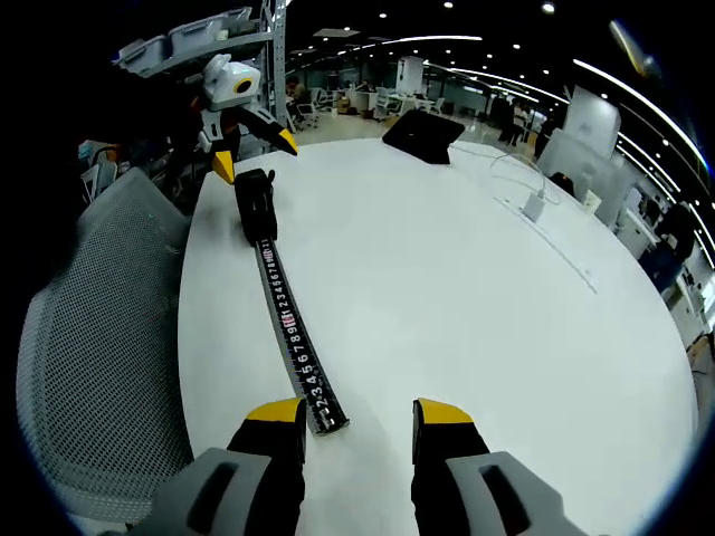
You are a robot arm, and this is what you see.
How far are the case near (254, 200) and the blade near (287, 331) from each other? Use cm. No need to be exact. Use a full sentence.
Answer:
The real-world distance between the case near (254, 200) and the blade near (287, 331) is approximately 17 centimetres.
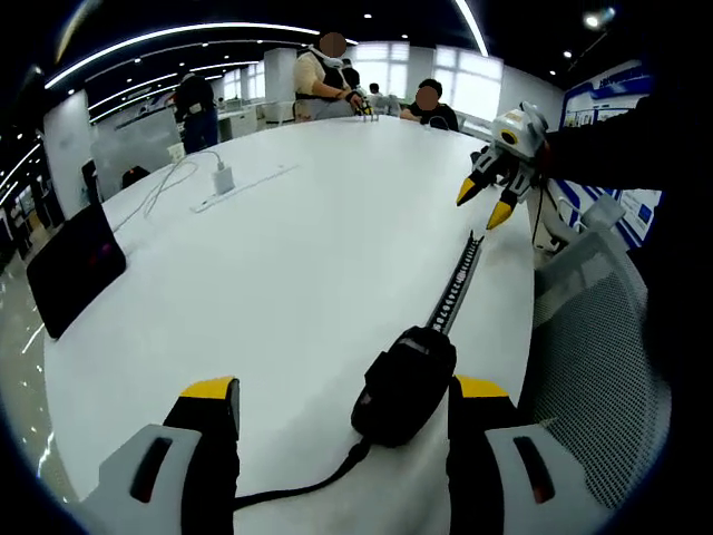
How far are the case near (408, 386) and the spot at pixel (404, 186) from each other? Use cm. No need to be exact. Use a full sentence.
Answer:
The real-world distance between the case near (408, 386) and the spot at pixel (404, 186) is approximately 48 centimetres.
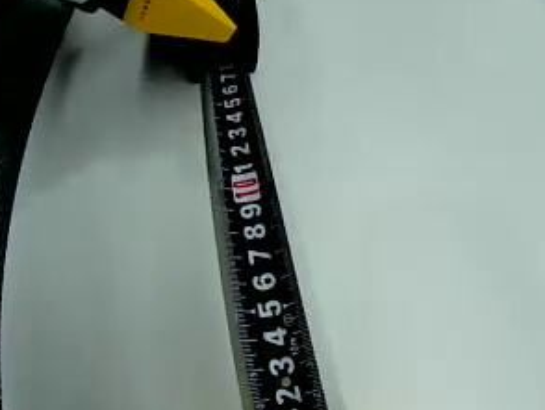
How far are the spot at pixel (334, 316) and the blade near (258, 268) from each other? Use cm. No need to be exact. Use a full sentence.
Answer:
The real-world distance between the spot at pixel (334, 316) and the blade near (258, 268) is approximately 3 centimetres.
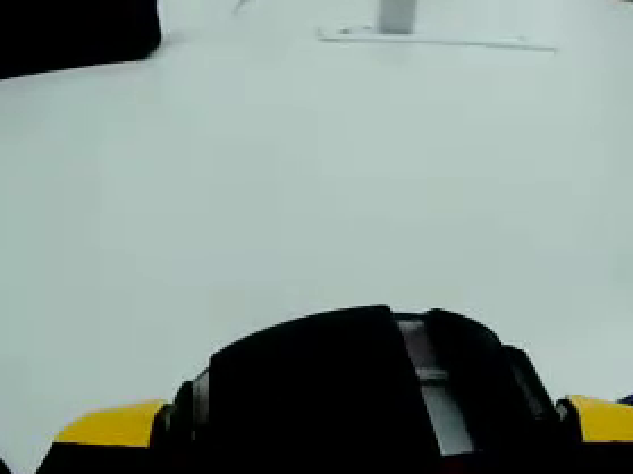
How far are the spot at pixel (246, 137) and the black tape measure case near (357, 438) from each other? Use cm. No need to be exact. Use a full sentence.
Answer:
The real-world distance between the spot at pixel (246, 137) and the black tape measure case near (357, 438) is approximately 27 centimetres.
